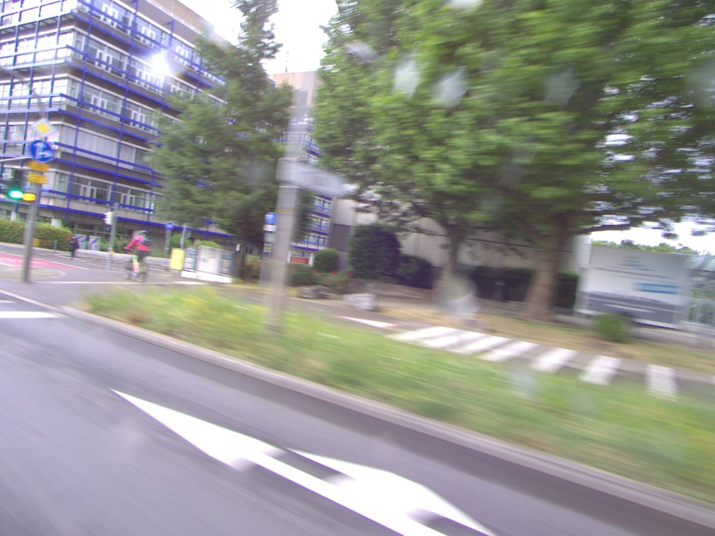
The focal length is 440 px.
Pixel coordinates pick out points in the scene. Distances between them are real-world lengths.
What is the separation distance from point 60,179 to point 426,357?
43.0 m

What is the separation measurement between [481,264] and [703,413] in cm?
1858

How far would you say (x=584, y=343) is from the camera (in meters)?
10.5

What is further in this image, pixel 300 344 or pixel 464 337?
pixel 464 337

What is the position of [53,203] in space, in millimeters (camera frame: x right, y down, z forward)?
(-25520, -5249, 39120)

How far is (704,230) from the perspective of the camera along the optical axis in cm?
1243

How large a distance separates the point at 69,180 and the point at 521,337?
4177cm

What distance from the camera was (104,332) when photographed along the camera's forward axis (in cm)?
781

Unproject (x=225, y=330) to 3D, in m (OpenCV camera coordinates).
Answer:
(-2.11, 0.97, 7.22)

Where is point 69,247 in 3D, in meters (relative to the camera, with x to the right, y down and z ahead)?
(-23.43, -1.58, 37.71)

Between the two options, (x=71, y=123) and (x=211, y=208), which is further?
(x=71, y=123)

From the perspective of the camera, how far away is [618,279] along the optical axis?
1241 centimetres

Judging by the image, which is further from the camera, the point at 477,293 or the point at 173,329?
the point at 477,293

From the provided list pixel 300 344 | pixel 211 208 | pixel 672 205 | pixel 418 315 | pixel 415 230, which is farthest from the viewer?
pixel 415 230

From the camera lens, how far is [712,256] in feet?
78.5

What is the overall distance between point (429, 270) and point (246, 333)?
1710 centimetres

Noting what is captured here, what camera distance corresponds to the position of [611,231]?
489 inches

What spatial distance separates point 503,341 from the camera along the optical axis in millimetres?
10170

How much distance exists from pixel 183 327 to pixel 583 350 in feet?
28.4

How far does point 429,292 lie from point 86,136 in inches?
1420

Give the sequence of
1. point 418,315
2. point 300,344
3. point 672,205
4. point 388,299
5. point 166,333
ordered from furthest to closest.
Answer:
1. point 388,299
2. point 418,315
3. point 672,205
4. point 166,333
5. point 300,344

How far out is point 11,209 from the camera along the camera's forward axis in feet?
142

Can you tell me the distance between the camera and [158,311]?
346 inches
